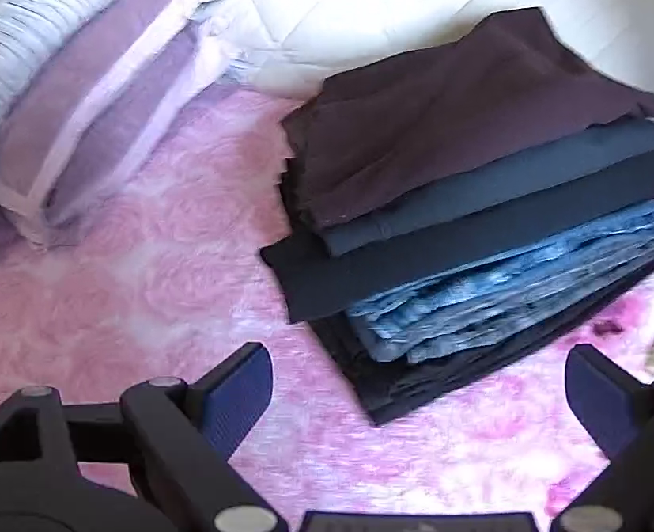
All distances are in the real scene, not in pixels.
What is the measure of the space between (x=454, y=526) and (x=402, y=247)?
1.379 ft

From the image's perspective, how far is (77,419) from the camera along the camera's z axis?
96 mm

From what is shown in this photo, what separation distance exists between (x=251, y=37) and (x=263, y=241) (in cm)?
43.4

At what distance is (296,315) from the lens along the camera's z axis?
1.592 feet

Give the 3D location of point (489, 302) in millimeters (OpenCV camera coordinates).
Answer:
(150, 35, 534)

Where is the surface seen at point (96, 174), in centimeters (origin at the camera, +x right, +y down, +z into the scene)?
(-35.0, -12.9, 83.0)

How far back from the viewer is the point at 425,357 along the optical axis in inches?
21.39

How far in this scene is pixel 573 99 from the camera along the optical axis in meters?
0.484

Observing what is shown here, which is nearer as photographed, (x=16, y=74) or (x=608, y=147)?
(x=608, y=147)

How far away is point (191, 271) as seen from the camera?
69.7cm

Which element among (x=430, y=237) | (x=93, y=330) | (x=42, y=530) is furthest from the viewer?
(x=93, y=330)

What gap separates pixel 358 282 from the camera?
483mm

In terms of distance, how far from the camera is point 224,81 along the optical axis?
998mm

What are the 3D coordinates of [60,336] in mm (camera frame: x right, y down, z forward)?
(-321, 86, 652)

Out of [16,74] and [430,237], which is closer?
[430,237]

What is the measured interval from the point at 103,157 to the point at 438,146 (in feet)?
1.871

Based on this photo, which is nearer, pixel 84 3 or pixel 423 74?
pixel 423 74

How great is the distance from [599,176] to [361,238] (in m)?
0.232

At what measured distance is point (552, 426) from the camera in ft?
1.645

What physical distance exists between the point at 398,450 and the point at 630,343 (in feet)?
0.847

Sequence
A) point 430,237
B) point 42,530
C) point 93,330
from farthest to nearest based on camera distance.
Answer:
point 93,330 → point 430,237 → point 42,530

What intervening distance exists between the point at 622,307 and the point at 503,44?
31.7 cm

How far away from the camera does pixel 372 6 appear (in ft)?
2.661
